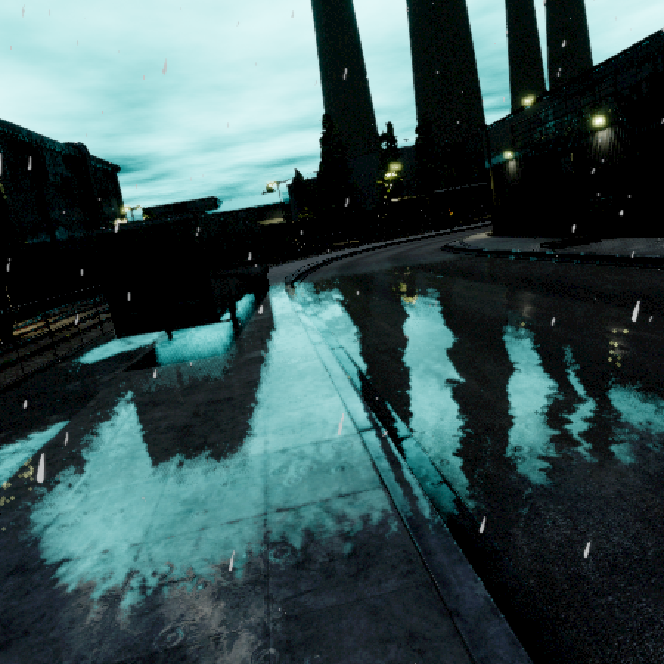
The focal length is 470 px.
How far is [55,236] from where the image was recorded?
4292 centimetres

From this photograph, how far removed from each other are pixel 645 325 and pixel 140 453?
32.0ft

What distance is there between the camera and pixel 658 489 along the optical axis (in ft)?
15.5

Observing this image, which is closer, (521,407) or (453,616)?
(453,616)

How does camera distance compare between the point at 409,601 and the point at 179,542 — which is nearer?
the point at 409,601

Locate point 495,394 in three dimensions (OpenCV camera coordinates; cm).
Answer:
(257, 97, 759)

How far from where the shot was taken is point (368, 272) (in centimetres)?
2873

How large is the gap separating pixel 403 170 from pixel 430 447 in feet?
241

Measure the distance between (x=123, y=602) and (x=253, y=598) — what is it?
3.74ft

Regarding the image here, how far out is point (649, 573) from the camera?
3.79 meters

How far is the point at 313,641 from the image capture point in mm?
3372

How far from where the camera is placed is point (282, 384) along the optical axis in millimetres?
9058

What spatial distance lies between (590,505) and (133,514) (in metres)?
4.77

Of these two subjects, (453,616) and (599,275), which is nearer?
(453,616)

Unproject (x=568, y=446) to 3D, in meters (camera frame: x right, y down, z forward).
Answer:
(2.81, 1.34, 5.75)

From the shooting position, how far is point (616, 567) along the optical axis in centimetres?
390

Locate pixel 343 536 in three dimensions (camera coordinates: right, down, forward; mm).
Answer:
(96, 1841, 4403)

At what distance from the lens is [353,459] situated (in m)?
5.75

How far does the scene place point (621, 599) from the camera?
3.61 metres

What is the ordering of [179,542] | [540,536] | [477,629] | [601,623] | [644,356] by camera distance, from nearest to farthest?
[477,629] → [601,623] → [540,536] → [179,542] → [644,356]

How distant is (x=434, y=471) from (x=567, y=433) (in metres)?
1.87

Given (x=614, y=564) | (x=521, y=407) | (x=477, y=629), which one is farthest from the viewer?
(x=521, y=407)

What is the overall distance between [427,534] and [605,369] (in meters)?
5.26
